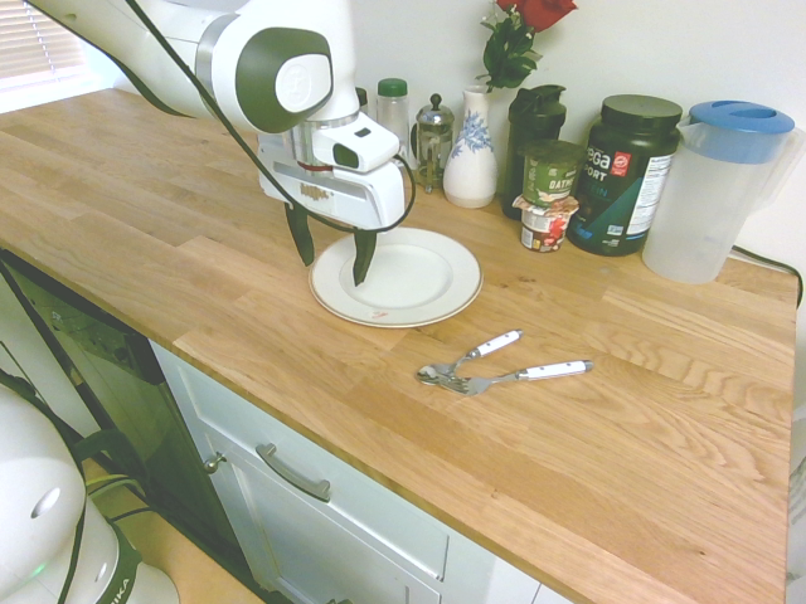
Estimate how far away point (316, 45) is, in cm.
42.7
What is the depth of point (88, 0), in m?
0.372
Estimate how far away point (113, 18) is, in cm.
39.5
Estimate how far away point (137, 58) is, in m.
0.429
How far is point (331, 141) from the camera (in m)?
0.511
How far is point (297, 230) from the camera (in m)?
0.657
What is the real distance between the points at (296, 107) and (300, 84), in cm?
1.9
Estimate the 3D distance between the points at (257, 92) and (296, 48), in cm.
4.9
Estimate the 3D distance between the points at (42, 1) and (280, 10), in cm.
16.8
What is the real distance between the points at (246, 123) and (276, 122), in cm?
2.8
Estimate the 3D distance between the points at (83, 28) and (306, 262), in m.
0.357
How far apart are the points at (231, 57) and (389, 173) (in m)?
0.194
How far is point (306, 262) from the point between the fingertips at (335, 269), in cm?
4.3
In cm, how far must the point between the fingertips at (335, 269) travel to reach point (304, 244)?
5.3
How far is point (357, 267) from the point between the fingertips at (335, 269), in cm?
5.5
